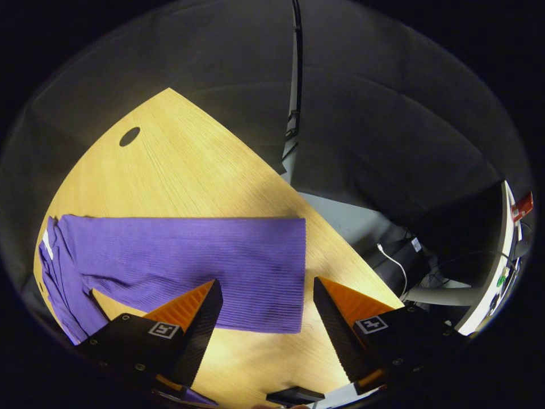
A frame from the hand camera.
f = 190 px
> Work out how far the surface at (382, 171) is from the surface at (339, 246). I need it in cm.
It's about 64.6 centimeters.
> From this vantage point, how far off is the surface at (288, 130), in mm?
780 millimeters from the camera.
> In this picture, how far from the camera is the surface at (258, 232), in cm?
17.2 centimeters.
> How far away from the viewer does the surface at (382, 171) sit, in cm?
Depth: 64.2 centimeters.
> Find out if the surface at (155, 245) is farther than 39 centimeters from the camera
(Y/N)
N.
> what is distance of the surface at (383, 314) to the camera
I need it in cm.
The surface at (383, 314) sits about 6.5 centimeters away.
